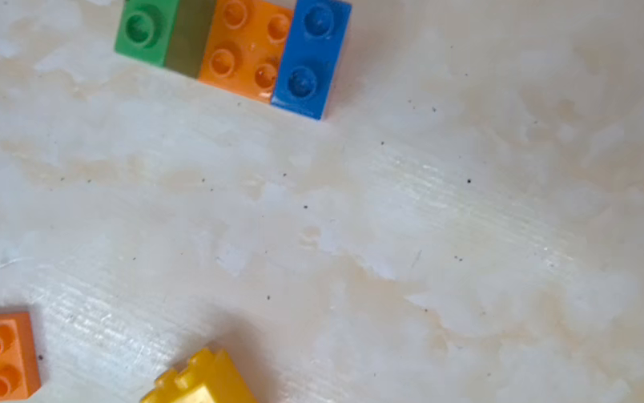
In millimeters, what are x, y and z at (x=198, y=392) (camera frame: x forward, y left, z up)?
(182, 43, -62)

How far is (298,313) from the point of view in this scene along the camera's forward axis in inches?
8.35

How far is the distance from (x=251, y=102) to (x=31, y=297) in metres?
0.117

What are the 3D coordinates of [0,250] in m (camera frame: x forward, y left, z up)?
(0.212, 0.132, -0.019)

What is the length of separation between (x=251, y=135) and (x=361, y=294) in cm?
7.2

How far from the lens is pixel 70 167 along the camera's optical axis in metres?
0.208

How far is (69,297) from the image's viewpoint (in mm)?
213

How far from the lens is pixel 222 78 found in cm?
19.1

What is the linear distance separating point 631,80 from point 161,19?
16.4 centimetres

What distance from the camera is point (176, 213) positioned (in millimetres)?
209

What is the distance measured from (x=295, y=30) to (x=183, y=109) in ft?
0.227

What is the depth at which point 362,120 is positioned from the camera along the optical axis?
204mm

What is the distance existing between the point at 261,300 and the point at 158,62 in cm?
9.6

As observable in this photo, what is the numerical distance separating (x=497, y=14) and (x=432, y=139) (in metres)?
0.047

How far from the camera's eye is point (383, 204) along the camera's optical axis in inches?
8.15

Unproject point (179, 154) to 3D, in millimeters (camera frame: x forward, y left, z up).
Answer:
(206, 56, 17)

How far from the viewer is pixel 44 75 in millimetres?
204

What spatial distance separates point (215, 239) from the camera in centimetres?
20.9
